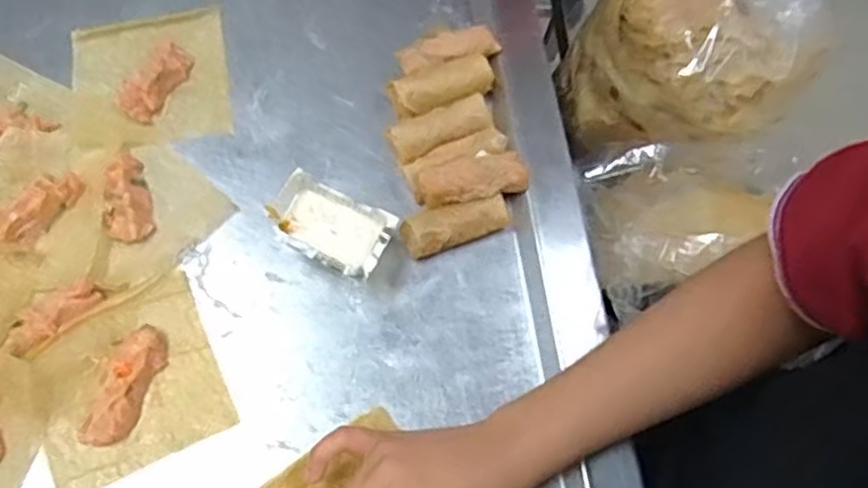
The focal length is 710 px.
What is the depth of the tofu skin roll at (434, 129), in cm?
52.8
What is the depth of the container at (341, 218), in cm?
48.7
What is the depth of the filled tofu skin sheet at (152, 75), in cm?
54.2
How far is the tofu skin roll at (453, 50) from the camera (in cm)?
55.6
